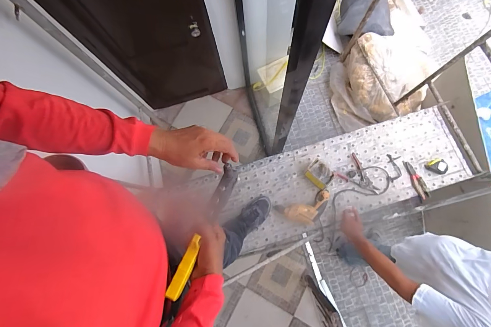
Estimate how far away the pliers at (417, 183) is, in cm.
140.5
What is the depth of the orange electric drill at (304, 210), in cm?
131.9
